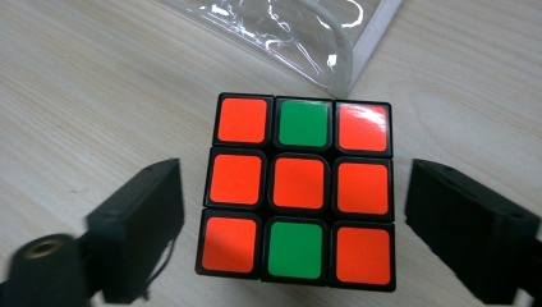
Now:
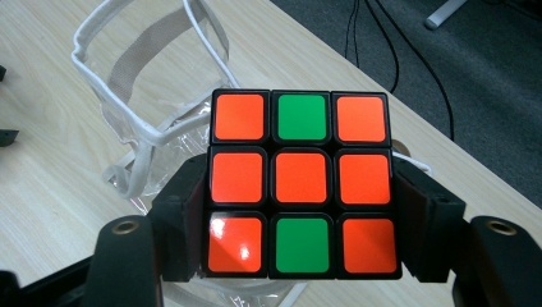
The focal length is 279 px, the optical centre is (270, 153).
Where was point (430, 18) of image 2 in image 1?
out of view
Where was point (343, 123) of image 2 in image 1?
moved
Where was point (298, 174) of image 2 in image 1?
moved
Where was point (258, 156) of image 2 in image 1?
moved
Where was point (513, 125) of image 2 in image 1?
out of view
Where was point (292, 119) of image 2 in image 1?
moved
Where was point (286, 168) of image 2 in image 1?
moved
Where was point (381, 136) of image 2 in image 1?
moved
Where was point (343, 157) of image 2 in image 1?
moved
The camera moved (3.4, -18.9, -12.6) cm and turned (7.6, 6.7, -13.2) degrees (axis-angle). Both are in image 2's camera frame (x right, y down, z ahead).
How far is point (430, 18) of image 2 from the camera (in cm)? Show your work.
Same point in image 1: out of view, so can't triangulate
Depth by eye: about 138.0 cm
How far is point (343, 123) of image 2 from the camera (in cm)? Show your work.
Same point in image 1: it moved, so can't triangulate
Depth by eye: about 8.6 cm
